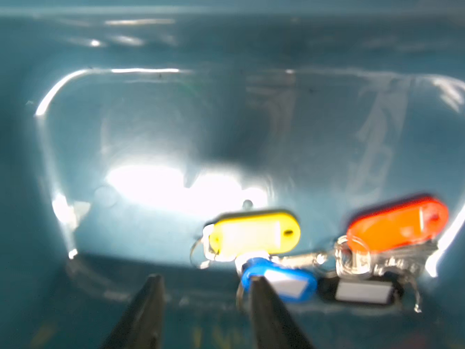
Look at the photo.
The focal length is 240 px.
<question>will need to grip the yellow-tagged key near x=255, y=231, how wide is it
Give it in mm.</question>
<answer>Around 25 millimeters.</answer>
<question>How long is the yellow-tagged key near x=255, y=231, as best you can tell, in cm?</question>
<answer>Around 5.6 centimeters.</answer>
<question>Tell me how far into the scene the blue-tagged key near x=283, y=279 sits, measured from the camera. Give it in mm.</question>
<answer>Around 140 millimeters.</answer>
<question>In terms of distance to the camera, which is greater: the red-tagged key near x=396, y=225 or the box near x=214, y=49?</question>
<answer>The red-tagged key.</answer>
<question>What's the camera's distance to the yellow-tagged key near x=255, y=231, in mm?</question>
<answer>Around 131 millimeters.</answer>
